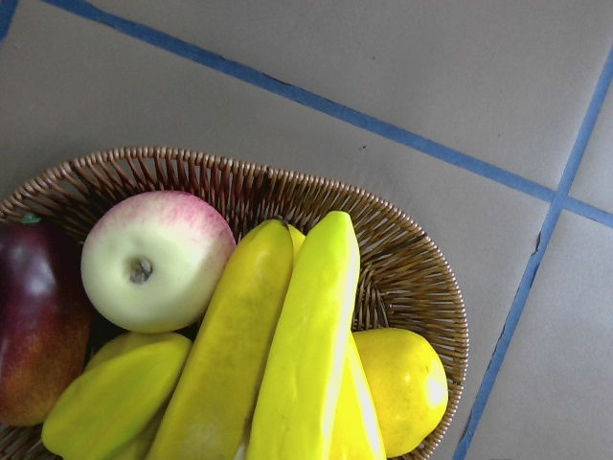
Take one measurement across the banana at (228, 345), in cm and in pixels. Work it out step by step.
Real size ~ 3.6 cm
Endpoints: (198, 333), (265, 361)
Size in the image = sqrt((265 - 198)**2 + (361 - 333)**2) = 73 px
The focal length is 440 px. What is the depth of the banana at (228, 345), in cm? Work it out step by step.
Distance from the camera = focal length * real size / size in the image = 440 * 3.6 / 73 = 21.7 cm
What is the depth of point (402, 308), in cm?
31.4
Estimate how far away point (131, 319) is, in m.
0.23
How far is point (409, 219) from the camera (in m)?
0.28
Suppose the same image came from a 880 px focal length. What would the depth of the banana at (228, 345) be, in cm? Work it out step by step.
Distance from the camera = focal length * real size / size in the image = 880 * 3.6 / 73 = 43.4 cm
